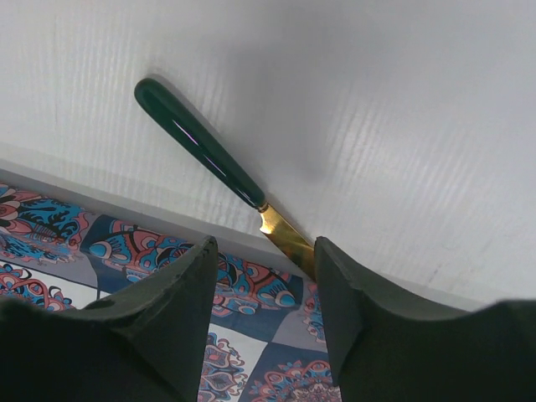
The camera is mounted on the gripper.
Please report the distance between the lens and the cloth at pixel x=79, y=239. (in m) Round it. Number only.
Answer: 0.17
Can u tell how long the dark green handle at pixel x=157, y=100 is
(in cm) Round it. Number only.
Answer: 8
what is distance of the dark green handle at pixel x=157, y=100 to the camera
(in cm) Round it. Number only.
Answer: 15
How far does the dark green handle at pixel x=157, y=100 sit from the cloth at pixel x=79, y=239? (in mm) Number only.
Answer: 83
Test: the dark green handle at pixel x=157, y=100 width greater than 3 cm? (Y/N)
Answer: N
